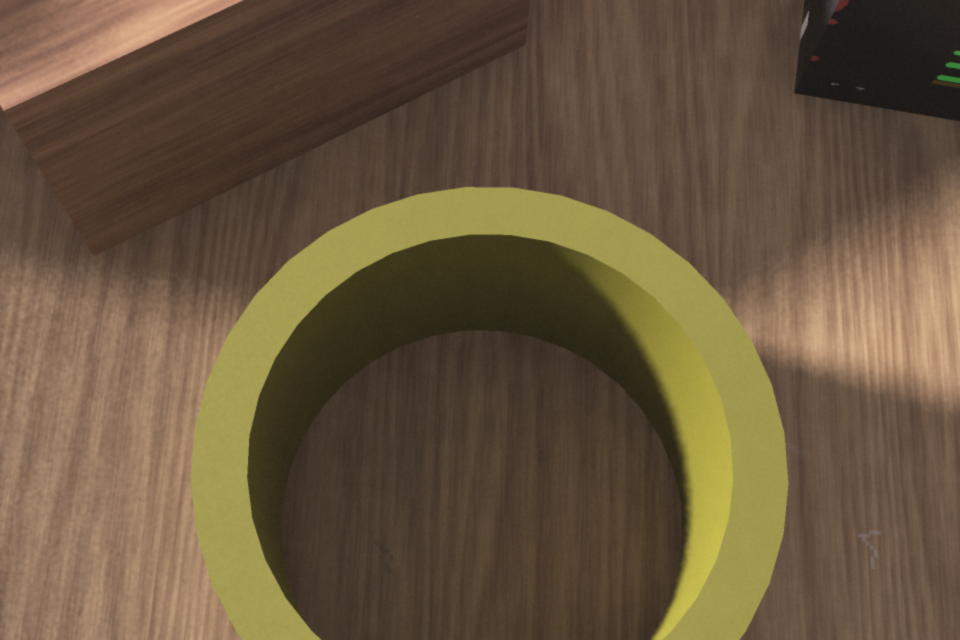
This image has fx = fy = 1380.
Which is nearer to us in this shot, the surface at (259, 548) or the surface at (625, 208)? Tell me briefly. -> Pretty sure it's the surface at (259, 548).
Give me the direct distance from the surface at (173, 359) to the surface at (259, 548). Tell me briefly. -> About 7.1 cm, straight-line.
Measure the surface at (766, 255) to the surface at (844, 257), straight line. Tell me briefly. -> They're about 1.6 cm apart.
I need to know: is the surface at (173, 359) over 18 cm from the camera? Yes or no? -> yes
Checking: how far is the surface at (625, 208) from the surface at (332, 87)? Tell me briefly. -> ~6.5 cm
